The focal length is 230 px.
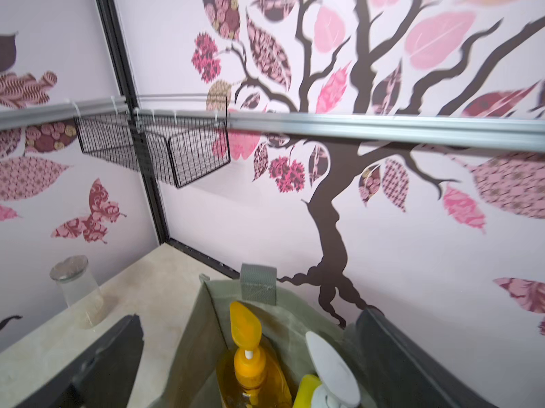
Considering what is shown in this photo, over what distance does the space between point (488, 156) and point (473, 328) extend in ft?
0.910

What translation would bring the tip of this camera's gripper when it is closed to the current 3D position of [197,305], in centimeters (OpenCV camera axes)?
(-7.5, 5.7, 15.3)

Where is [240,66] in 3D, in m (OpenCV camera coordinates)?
(-0.064, -0.250, 0.434)

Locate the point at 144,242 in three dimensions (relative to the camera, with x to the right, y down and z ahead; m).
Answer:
(-0.447, 0.125, 0.758)

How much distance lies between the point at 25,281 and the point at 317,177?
72.7 centimetres

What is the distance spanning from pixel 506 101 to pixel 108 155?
0.760m

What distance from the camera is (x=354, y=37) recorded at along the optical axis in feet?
1.095

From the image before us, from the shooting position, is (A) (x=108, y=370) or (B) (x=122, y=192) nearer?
(A) (x=108, y=370)

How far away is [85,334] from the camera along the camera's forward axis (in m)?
0.493

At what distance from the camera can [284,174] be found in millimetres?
492

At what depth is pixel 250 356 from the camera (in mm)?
245

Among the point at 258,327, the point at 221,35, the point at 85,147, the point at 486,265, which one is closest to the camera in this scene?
the point at 258,327

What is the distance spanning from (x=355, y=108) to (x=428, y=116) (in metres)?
0.096

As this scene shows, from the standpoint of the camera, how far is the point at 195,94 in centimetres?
51.0

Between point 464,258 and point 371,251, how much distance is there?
0.131 metres

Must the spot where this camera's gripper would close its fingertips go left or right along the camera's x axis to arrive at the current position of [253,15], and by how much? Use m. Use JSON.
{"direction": "left", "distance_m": 0.025}

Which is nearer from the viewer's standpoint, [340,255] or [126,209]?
[340,255]

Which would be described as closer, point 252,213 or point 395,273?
point 395,273

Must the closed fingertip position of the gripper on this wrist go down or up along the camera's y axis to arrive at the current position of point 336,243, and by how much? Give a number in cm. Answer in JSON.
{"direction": "down", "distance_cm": 2.9}

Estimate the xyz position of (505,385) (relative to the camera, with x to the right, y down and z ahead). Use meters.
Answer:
(0.385, 0.282, 0.434)

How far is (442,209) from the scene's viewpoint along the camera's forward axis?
382 millimetres

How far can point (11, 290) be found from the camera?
0.488 metres

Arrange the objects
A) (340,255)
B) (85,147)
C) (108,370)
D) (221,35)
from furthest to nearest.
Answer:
(85,147) > (340,255) > (221,35) > (108,370)

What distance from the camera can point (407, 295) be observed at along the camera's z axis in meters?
0.462

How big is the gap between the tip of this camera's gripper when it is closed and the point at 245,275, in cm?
16.2

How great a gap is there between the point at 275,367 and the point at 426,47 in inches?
16.14

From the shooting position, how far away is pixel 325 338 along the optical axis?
0.705 feet
